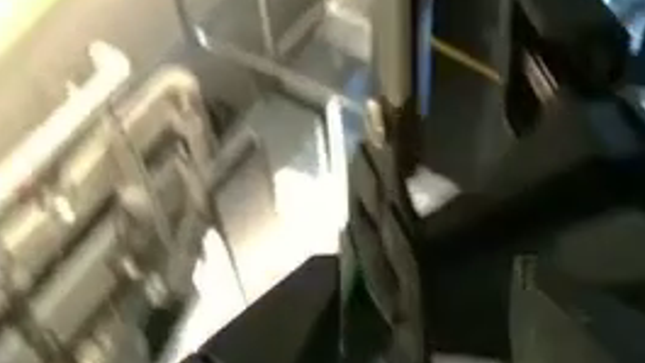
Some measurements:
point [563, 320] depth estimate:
8cm
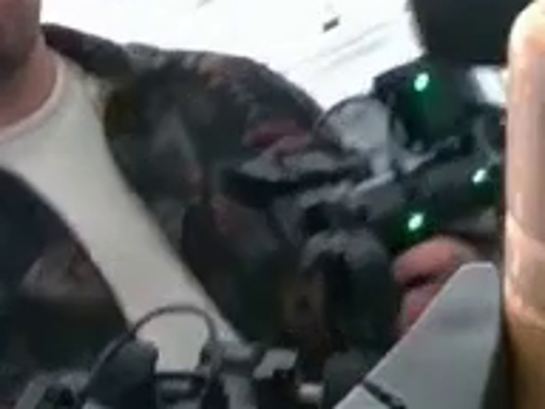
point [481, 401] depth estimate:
7cm
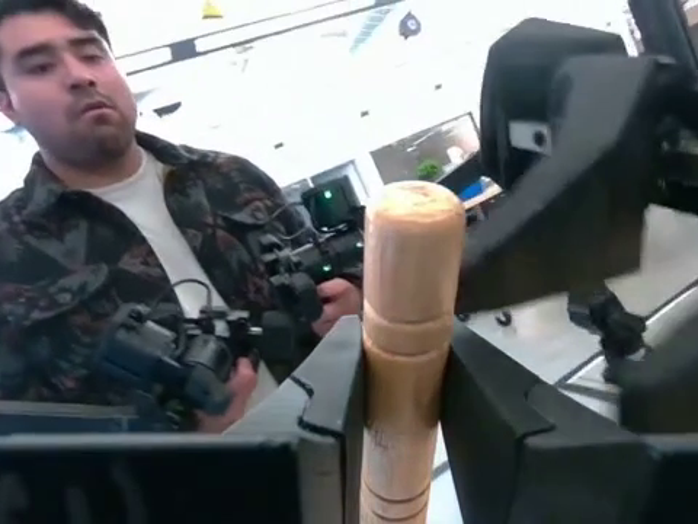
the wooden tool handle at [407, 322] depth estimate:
8cm
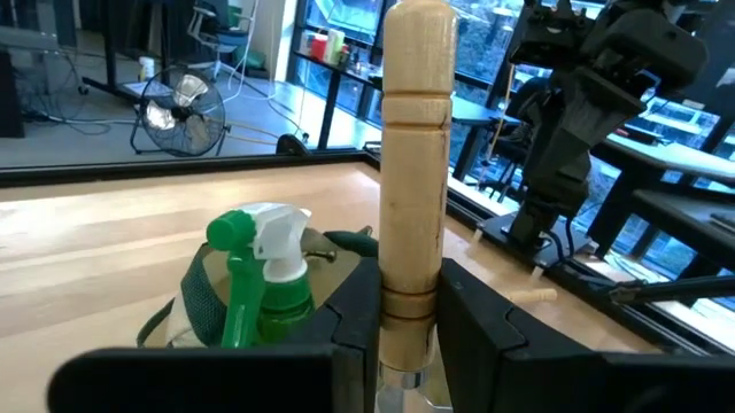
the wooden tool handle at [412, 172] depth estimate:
9cm
